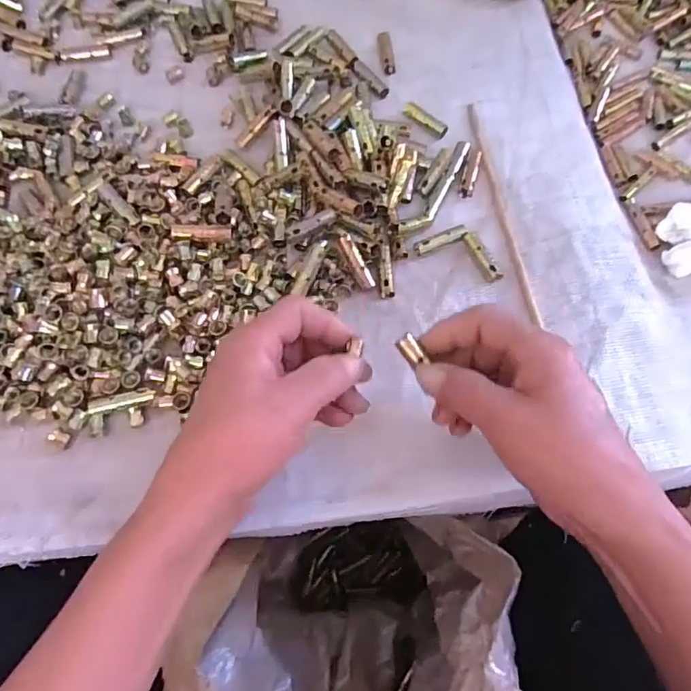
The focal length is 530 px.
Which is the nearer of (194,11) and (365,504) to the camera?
(365,504)

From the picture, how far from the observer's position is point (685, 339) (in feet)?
1.218

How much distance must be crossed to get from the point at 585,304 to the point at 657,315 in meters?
0.059

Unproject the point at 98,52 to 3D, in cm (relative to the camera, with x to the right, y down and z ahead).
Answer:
(-22.0, -26.2, 46.9)

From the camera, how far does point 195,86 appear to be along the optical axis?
0.458 meters

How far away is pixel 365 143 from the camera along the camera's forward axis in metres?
0.409

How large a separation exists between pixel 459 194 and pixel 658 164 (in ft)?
0.566

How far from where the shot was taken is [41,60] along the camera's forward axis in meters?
0.464

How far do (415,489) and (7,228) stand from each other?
0.336 m

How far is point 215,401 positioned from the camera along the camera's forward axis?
0.815 feet

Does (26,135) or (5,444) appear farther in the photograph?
(26,135)

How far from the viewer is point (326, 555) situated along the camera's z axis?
51.8cm

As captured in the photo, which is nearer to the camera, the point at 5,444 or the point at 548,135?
the point at 5,444

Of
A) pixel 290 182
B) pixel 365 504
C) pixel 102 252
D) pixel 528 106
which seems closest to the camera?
pixel 365 504

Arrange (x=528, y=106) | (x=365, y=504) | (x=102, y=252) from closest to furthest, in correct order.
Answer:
(x=365, y=504) < (x=102, y=252) < (x=528, y=106)

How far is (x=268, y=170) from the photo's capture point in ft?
1.363

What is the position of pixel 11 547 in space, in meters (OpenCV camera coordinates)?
(-0.192, 0.116, 0.302)

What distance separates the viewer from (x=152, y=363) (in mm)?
348

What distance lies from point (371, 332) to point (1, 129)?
0.335 m

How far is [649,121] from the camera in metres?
0.445

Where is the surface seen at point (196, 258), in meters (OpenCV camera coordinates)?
(-0.105, -0.061, 0.370)

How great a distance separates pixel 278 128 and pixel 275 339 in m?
0.212

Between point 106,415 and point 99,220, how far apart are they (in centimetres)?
14.6
